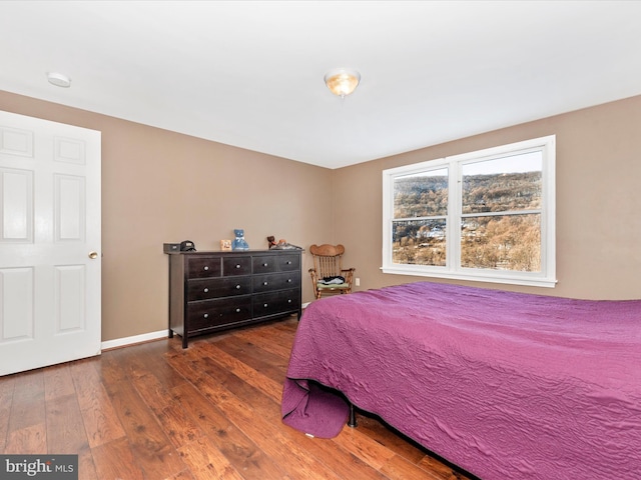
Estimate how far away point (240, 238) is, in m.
3.89
